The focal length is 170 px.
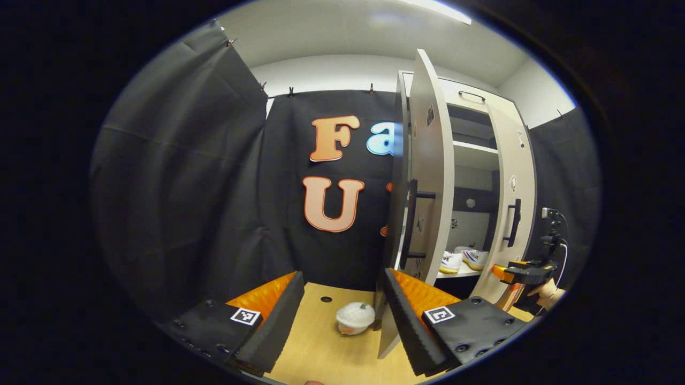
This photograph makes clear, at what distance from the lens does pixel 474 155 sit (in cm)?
46.6

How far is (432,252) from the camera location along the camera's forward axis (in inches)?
7.47

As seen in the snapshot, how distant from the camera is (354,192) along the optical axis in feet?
2.828

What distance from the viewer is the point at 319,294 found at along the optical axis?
0.748 meters

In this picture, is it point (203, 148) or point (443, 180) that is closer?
point (443, 180)

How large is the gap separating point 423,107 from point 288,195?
2.658 feet

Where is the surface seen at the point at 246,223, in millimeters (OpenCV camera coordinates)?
(-474, 166, 754)

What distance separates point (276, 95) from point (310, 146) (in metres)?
0.509

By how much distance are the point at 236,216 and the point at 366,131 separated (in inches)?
32.94

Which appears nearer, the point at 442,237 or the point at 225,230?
the point at 442,237

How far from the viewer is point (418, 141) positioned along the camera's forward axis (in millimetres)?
340

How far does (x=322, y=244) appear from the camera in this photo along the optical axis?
0.874 m

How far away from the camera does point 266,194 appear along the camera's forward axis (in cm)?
84.3

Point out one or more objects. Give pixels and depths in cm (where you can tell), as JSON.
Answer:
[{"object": "wooden table", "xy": [321, 353]}, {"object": "shoe cabinet", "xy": [471, 176], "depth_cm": 63.4}, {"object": "small white lidded container", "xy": [355, 317], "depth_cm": 44.0}]

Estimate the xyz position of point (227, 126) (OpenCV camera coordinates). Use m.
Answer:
(-0.515, -0.346, 0.588)

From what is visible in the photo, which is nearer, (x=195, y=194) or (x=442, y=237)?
(x=442, y=237)

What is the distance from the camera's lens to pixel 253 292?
90 mm

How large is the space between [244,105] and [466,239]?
1.324 metres
